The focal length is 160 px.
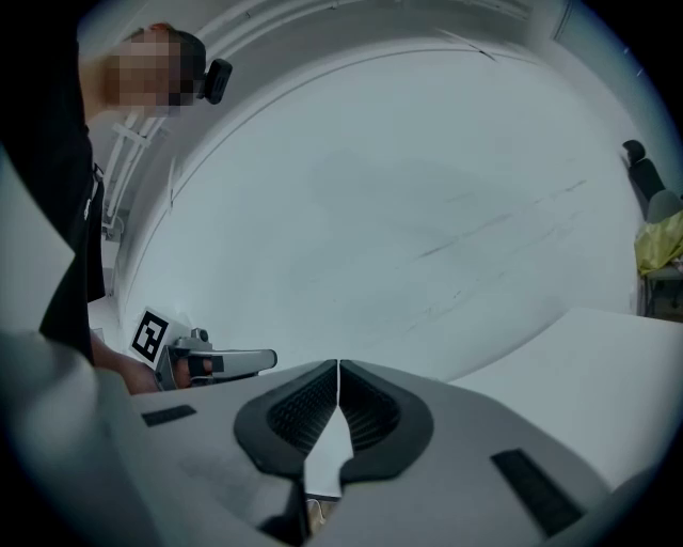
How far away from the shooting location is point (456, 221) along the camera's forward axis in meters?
0.381

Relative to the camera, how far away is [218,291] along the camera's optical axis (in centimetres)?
58.9

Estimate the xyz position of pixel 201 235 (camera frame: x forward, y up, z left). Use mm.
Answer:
(654, 188, 718)

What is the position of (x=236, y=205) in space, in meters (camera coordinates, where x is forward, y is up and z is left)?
(0.592, 0.288, 0.456)

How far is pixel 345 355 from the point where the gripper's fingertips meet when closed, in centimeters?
38.1

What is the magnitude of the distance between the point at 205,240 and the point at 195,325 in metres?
0.432

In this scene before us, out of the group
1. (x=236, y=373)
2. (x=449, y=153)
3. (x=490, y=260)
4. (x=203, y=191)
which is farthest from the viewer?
(x=203, y=191)

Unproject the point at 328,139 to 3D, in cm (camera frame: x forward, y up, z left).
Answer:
(49.9, 49.6, 5.3)

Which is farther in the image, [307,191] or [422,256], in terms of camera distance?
[307,191]

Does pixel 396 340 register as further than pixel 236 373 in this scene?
Yes

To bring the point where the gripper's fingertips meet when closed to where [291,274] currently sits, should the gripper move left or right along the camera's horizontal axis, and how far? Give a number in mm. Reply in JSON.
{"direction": "left", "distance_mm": 153}

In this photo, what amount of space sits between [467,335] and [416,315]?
16.0 centimetres

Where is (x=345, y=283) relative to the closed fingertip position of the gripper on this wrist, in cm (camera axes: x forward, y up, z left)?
(34.4, 2.2, -1.5)

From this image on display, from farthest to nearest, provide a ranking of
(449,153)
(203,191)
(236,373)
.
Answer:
(203,191) > (449,153) > (236,373)

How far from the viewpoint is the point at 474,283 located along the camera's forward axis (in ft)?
1.184

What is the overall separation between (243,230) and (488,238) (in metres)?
0.825

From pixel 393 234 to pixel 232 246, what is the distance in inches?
23.98

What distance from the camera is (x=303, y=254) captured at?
488 millimetres

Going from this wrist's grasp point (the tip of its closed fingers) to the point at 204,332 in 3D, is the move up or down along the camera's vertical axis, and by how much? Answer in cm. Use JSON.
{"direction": "down", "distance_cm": 3.1}

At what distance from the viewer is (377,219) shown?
438 mm

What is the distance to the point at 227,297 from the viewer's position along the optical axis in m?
0.570

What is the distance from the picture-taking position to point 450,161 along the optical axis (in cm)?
38.8

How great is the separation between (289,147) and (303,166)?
0.141 m

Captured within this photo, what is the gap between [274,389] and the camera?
0.066m

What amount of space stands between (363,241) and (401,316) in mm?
230

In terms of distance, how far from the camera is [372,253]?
43.6 centimetres
